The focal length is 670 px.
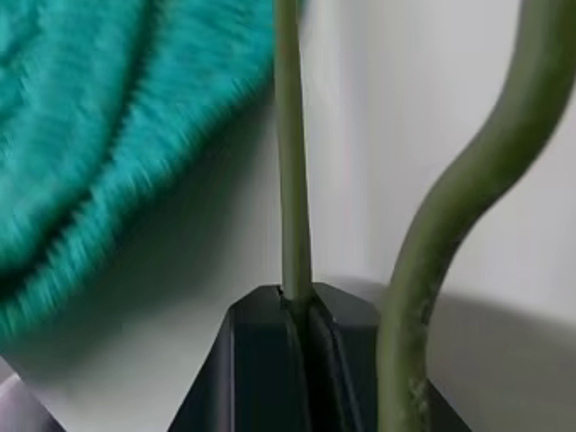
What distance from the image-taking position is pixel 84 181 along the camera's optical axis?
114 mm

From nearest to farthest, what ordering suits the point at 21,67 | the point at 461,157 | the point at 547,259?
the point at 461,157 < the point at 547,259 < the point at 21,67

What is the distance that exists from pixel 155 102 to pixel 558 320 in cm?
7.0

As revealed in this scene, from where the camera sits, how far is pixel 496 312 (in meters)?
0.089

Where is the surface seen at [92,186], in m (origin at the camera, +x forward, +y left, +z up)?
(0.114, 0.034, 0.005)

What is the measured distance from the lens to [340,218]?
0.106 m

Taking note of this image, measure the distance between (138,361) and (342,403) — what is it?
65mm

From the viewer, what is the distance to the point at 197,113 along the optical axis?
0.360ft

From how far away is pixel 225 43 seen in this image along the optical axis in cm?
11.0

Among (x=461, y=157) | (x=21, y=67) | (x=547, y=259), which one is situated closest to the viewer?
(x=461, y=157)

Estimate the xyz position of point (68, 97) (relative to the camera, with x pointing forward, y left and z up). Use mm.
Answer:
(116, 38, 21)

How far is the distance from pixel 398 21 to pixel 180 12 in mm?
37

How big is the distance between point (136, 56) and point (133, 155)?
0.058 ft

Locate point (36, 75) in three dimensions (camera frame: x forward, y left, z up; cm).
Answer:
(11.9, 4.6, 2.5)

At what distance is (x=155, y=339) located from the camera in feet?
0.392

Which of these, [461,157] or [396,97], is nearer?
[461,157]

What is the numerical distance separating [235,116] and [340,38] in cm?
2.1

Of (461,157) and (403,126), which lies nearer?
(461,157)

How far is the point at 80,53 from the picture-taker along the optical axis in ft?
0.381

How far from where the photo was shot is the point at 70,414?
138 mm

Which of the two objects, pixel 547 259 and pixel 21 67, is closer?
pixel 547 259

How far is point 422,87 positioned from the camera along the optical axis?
9.9 cm
